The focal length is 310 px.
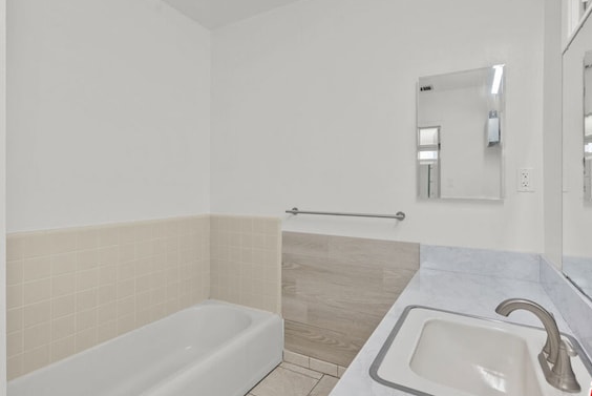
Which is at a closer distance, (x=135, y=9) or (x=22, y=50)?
(x=22, y=50)

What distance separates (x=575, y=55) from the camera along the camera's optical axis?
104cm

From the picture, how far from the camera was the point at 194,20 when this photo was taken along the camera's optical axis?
2.32 metres

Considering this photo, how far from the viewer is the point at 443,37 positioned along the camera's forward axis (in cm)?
163

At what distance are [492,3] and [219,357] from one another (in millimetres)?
2283

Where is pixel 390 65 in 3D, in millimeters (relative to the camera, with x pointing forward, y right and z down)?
(1772, 559, -777)

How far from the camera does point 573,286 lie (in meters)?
1.01

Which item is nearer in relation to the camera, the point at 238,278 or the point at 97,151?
the point at 97,151

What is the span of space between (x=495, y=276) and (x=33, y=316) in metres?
2.22

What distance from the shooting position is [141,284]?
1970mm

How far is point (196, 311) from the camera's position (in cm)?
226

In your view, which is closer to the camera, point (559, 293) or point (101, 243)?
point (559, 293)

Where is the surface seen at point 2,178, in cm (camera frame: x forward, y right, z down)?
(99, -93, -6)

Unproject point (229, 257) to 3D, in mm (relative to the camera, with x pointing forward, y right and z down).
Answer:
(2374, -509, 457)

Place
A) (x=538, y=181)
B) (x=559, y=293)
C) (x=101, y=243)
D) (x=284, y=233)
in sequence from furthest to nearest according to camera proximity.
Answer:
(x=284, y=233) > (x=101, y=243) > (x=538, y=181) > (x=559, y=293)

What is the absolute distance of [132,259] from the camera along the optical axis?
6.31 feet

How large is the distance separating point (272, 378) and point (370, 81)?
1.93 meters

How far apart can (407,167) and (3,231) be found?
5.75ft

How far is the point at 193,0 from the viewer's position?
6.84 ft

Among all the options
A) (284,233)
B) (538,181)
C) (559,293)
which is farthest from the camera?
(284,233)

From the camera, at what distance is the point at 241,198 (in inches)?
91.7

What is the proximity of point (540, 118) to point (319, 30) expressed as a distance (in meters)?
1.36

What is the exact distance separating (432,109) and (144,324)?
2170mm
